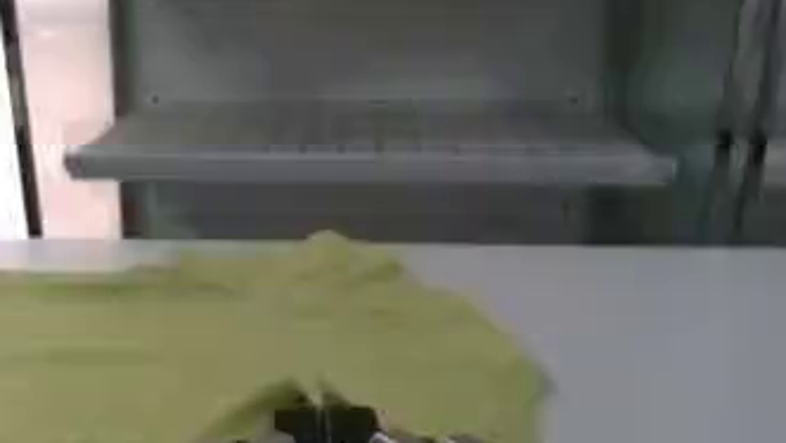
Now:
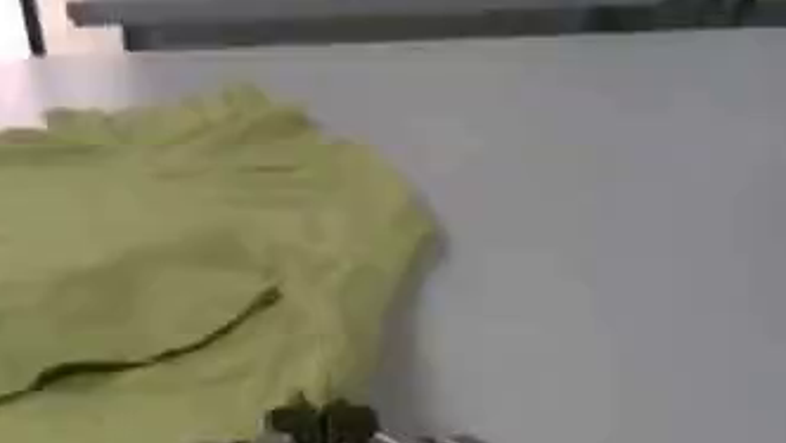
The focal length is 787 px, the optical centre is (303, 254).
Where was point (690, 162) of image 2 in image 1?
[754, 440]
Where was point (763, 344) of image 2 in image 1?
out of view
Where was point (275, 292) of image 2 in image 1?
out of view
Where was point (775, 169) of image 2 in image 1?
out of view
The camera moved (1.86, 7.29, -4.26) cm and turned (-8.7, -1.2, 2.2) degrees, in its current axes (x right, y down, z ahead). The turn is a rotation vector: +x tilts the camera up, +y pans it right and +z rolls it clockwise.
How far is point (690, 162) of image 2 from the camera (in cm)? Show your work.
Match in image 1: (754, 440)
Lens distortion: small
Corrected for the turn = (754, 440) rotated by (8.7, 1.2, -2.2) degrees = (770, 301)
Disparity in y = 301 − 162 = 139 px
Pixels from centre = 301 − 254 = 47 px
Depth = (focal length × move down − pixels from centre × move ahead) / disparity = (787 × 7.29 − 47 × (-4.26)) / 139 = (5737.23 − (-200.22)) / 139 = 5937.45 / 139 = 42.7 cm
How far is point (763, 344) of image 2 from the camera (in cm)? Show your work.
Match in image 1: out of view, so can't triangulate
Depth by eye ≈ 27.9 cm
